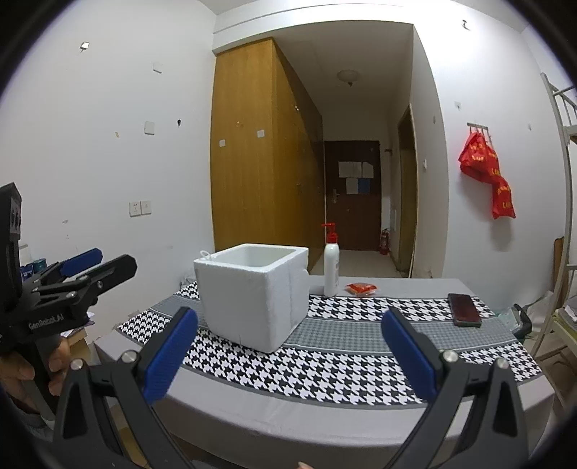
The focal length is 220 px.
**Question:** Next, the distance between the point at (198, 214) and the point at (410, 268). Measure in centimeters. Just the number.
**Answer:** 214.7

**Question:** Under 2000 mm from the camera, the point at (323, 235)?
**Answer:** Nope

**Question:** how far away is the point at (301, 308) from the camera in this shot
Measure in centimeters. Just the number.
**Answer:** 46.7

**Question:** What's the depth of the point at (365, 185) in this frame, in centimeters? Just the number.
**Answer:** 377.1

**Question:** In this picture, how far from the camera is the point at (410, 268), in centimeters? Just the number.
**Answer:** 210.6

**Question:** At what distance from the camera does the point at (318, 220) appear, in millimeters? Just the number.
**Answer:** 3508

